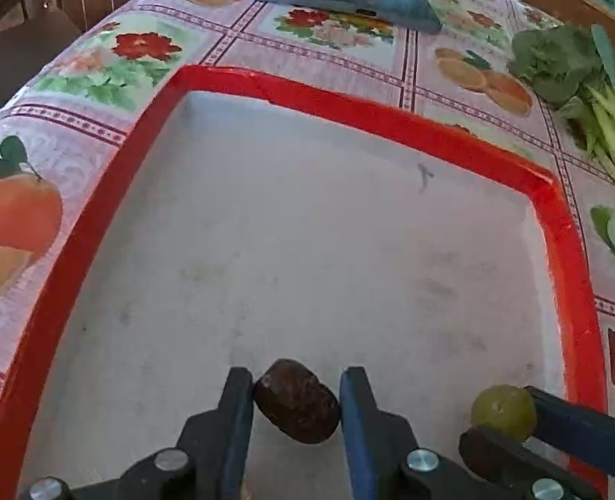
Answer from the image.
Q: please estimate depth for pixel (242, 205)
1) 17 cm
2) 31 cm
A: 1
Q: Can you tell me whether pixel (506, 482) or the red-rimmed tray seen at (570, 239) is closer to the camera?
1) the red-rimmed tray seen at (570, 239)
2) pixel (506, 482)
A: 2
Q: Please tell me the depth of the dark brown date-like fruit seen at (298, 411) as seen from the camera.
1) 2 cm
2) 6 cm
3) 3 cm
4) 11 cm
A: 4
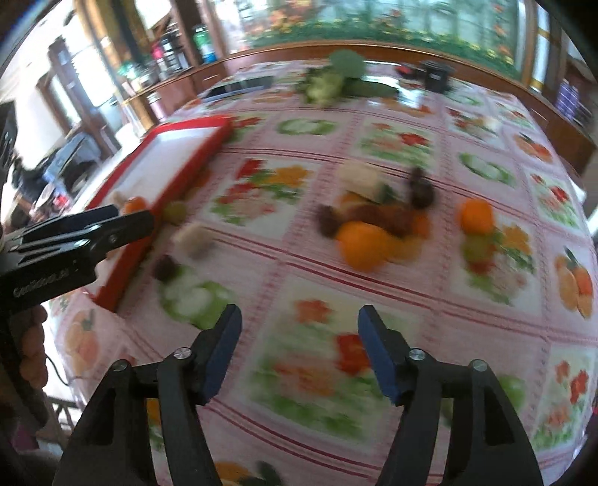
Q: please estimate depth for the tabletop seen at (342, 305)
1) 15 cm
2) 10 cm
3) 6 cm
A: 1
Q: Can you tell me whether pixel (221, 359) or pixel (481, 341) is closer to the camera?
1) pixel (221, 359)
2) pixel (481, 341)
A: 1
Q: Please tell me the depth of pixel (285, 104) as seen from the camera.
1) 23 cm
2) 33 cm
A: 2
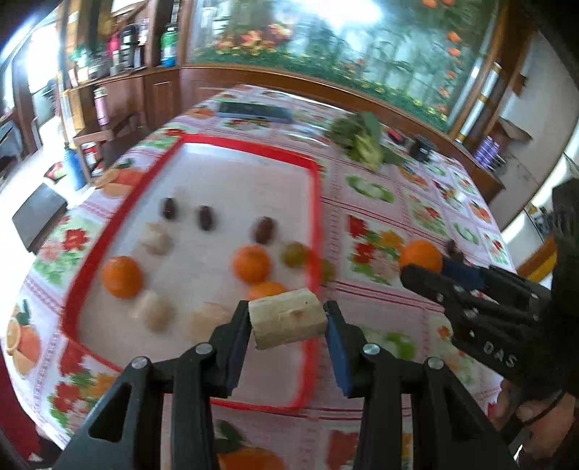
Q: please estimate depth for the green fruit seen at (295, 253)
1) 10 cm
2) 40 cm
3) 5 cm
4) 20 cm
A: 4
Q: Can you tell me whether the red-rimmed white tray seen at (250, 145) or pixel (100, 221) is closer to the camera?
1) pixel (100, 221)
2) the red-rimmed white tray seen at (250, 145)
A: 1
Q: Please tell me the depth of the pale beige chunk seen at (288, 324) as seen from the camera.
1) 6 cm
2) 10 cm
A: 2
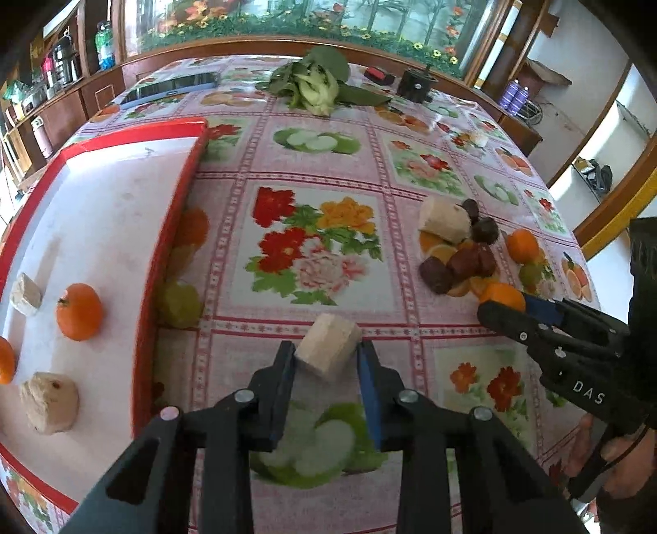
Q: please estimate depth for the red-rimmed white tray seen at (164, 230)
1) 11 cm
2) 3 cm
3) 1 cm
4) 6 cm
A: 1
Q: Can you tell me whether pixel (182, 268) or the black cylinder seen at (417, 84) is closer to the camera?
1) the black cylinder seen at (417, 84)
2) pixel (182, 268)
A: 2
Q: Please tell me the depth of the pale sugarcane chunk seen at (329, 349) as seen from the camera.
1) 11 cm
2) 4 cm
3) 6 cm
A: 1
